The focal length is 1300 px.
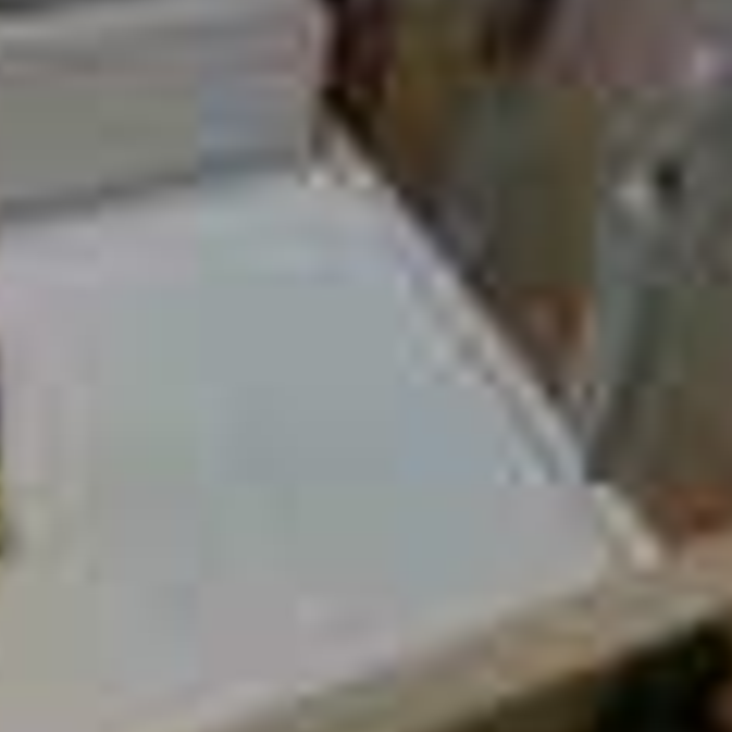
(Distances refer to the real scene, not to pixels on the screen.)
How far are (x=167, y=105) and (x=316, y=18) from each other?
0.050 m

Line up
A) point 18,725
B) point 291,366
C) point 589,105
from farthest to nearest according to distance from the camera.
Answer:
point 589,105 → point 291,366 → point 18,725

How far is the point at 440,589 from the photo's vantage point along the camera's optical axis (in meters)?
0.322

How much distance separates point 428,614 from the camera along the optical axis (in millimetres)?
317

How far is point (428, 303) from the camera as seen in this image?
386mm

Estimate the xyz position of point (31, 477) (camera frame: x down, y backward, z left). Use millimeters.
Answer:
(28, -327, 85)

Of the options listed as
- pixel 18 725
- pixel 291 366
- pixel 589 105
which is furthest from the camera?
pixel 589 105

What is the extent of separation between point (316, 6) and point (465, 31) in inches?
3.10

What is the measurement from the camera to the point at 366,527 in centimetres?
33.1

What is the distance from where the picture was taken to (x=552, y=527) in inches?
13.38

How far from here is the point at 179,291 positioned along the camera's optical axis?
1.231ft

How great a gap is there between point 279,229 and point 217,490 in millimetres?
98

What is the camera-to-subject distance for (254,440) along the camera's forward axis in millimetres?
345

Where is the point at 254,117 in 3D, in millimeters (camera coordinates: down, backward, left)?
(-75, -396, 34)

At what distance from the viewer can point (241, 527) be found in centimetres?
32.7

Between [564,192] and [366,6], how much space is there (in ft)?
0.414

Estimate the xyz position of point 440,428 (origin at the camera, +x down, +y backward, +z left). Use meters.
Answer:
(0.017, -0.357, -0.020)

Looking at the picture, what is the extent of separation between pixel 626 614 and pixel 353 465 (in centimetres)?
11.0

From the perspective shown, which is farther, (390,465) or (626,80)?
(626,80)

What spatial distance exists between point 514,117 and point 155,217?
0.793m

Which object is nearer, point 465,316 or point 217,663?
point 217,663

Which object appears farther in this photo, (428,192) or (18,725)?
(428,192)

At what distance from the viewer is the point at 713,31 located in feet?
1.346
